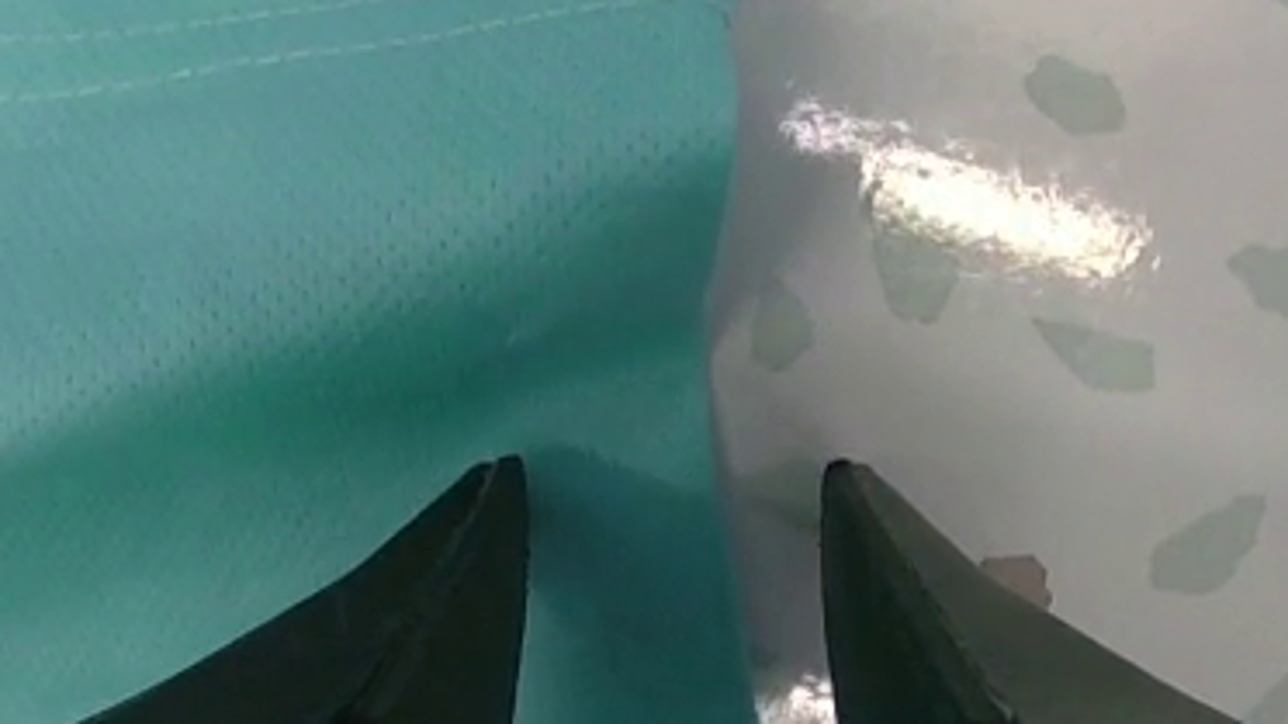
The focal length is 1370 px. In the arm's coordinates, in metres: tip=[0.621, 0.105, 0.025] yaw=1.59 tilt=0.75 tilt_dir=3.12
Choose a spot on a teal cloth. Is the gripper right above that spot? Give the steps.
Teal cloth: pixel (43, 278)
Spot straight below the gripper: (669, 494)
Error right in the picture ≈ -0.063 m
Error up in the picture ≈ 0.025 m
Picture right, in the arm's axes = (cos(yaw), sin(yaw)) = (cos(1.59), sin(1.59)) = (-0.019, 1.000)
Picture up, in the arm's axes = (-sin(yaw), cos(yaw)) = (-1.000, -0.019)
Move = error right · picture right + error up · picture up = -0.063 · (-0.019, 1.000) + 0.025 · (-1.000, -0.019) = (-0.024, -0.063) m
New position = tip + move = (0.621, 0.105) + (-0.024, -0.063) = (0.597, 0.042) m
Distance to move = √((-0.024)² + (-0.063)²) = 0.067 m
Lined up (within 0.02 m)? 0.067 ≥ 0.02, so no
